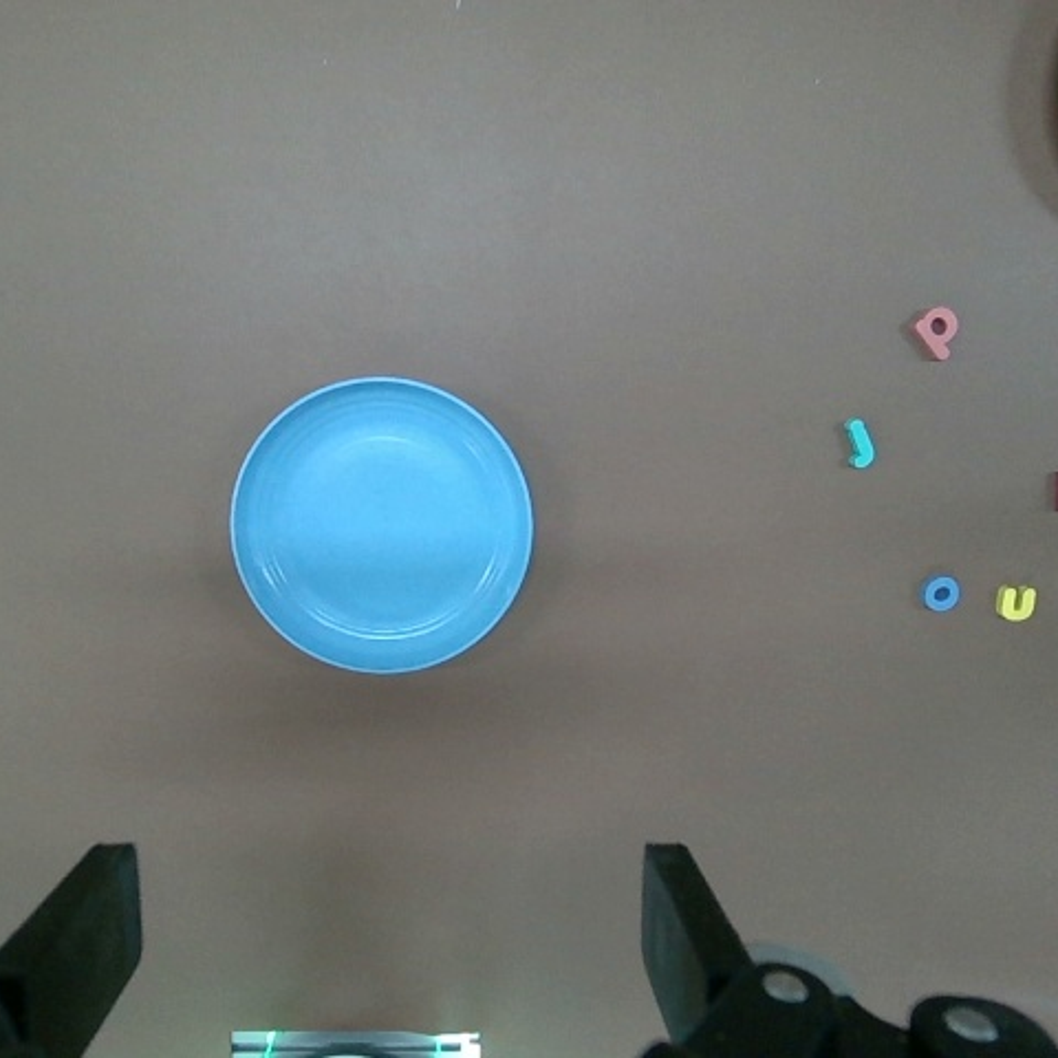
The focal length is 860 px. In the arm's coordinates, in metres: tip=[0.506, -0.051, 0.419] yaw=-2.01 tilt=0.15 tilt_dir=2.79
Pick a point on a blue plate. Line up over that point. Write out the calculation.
Blue plate: pixel (380, 512)
Where the gripper would land: (423, 483)
Error right in the picture ≈ -0.030 m
Error up in the picture ≈ -0.019 m
Picture right, in the arm's axes = (cos(yaw), sin(yaw)) = (cos(-2.01), sin(-2.01)) = (-0.425, -0.905)
Picture up, in the arm's axes = (-sin(yaw), cos(yaw)) = (0.905, -0.425)
Move = error right × picture right + error up × picture up = -0.030 × (-0.425, -0.905) + (-0.019) × (0.905, -0.425) = (-0.004, 0.035) m
Goal = tip + move = (0.506, -0.051) + (-0.004, 0.035) = (0.502, -0.016) m
Distance to move = √((-0.004)² + 0.035²) = 0.035 m
Lined up to begin with (within 0.02 m)? 0.035 ≥ 0.02, so no
